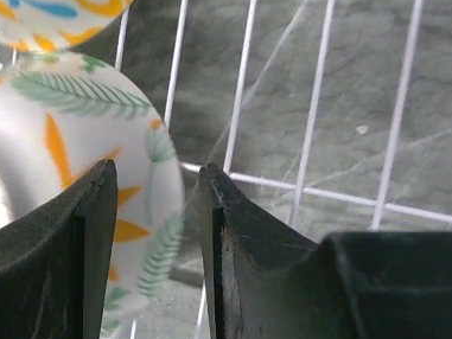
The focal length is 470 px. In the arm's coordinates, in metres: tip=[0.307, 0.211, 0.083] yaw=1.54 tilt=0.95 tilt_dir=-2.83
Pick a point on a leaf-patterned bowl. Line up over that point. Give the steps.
Leaf-patterned bowl: pixel (14, 141)
Where the gripper would land: (235, 151)
Error right in the image: about -0.045 m
Error up in the image: about 0.009 m
Image right, in the arm's axes = (cos(yaw), sin(yaw)) = (cos(1.54), sin(1.54)) = (0.031, 1.000)
Image up, in the arm's axes = (-sin(yaw), cos(yaw)) = (-1.000, 0.031)
Move = error right * image right + error up * image up = -0.045 * (0.031, 1.000) + 0.009 * (-1.000, 0.031) = (-0.010, -0.045) m
Goal = tip + move = (0.307, 0.211) + (-0.010, -0.045) = (0.297, 0.166) m
Length of the move = sqrt((-0.010)^2 + (-0.045)^2) = 0.046 m
Lined up before the move (within 0.02 m)? 0.046 >= 0.02, so no
